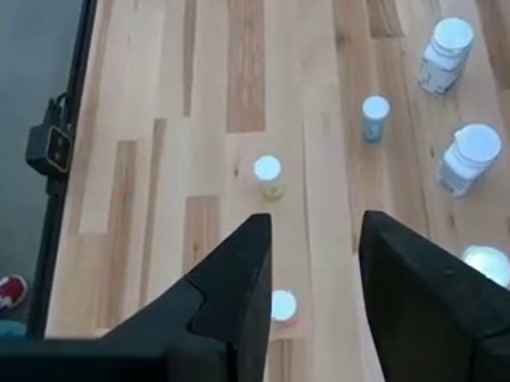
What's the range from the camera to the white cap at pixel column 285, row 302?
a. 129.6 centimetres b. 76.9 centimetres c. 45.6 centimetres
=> c
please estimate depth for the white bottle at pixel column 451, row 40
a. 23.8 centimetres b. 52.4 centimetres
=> b
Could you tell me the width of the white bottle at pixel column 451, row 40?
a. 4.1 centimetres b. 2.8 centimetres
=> a
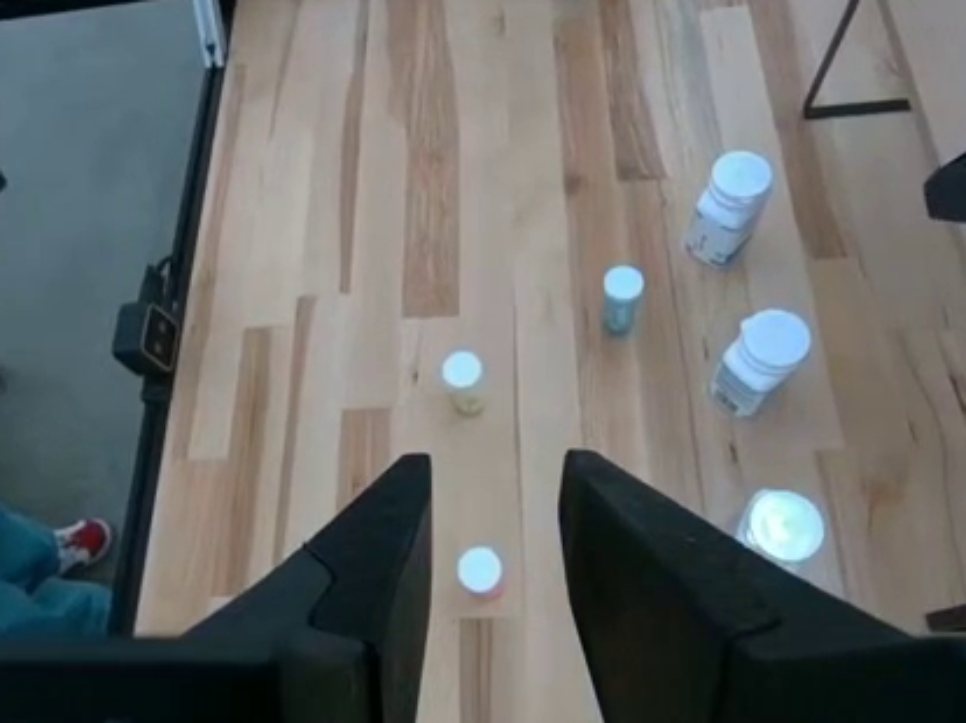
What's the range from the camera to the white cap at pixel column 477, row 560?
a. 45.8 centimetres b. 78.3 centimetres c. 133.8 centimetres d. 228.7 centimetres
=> a
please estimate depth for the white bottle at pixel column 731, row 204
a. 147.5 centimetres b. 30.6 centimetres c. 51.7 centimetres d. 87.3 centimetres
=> c
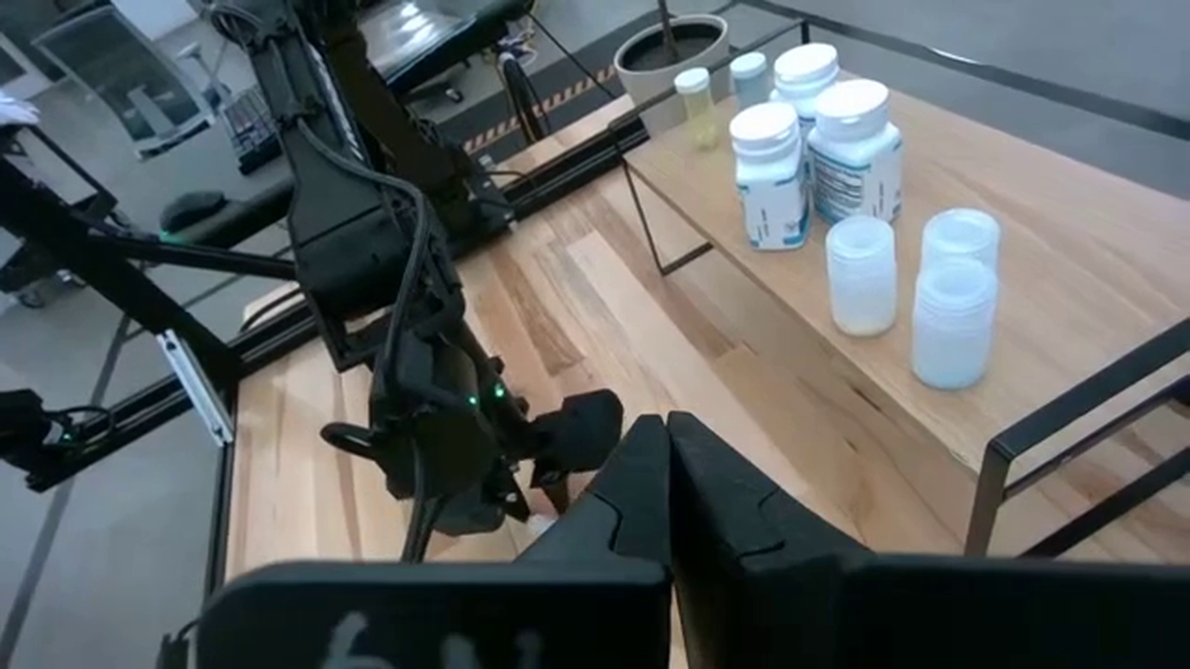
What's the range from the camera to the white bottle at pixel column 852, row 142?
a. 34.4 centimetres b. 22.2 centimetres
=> a
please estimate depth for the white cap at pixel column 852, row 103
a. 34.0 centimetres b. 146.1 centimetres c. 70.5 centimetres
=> a
